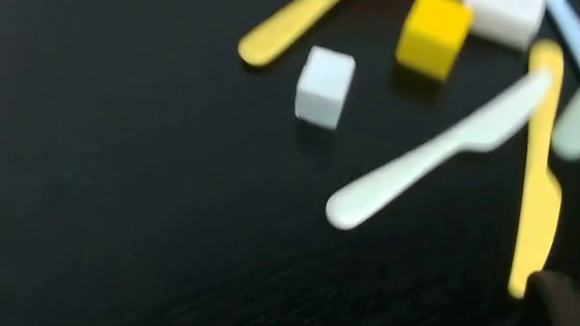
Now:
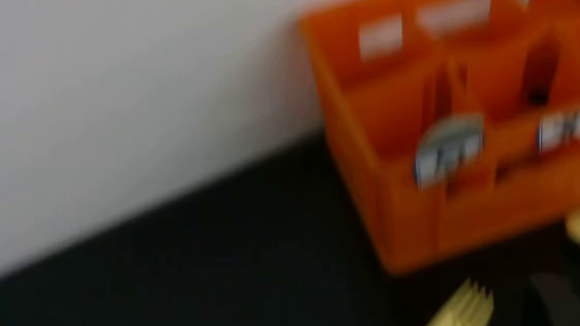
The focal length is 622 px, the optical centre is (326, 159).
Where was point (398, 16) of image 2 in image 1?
out of view
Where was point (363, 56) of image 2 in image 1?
out of view
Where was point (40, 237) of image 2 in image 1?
out of view
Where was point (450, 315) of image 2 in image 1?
out of view
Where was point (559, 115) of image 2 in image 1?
out of view
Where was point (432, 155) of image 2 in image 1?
out of view
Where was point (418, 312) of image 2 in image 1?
out of view
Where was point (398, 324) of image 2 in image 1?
out of view
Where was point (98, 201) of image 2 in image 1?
out of view
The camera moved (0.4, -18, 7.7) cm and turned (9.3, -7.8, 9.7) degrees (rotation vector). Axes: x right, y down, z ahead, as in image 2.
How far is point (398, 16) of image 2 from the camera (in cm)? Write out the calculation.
Same point in image 1: out of view, so can't triangulate
Depth by eye: about 41.3 cm
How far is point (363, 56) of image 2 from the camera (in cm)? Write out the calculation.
Same point in image 1: out of view, so can't triangulate
Depth by eye: about 42.6 cm
